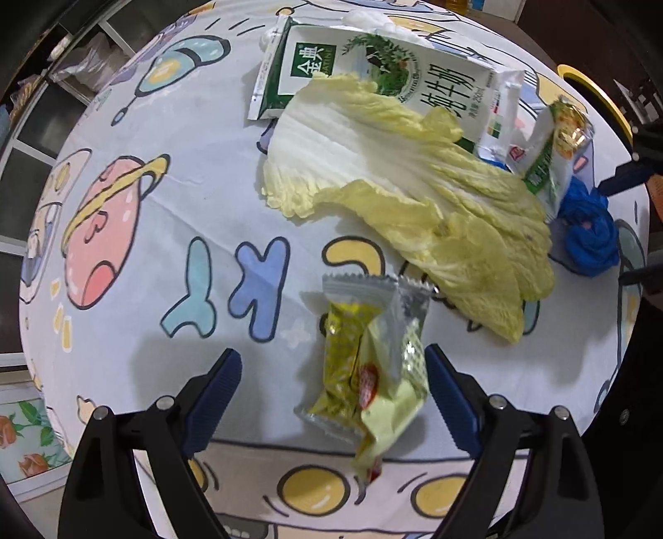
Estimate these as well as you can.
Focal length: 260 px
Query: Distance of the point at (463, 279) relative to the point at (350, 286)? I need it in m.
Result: 0.056 meters
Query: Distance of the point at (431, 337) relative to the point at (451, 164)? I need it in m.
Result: 0.091 meters
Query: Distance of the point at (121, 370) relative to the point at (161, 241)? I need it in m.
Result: 0.112 meters
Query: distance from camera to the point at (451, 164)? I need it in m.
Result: 0.109 meters
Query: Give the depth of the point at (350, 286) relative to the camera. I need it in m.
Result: 0.108 meters
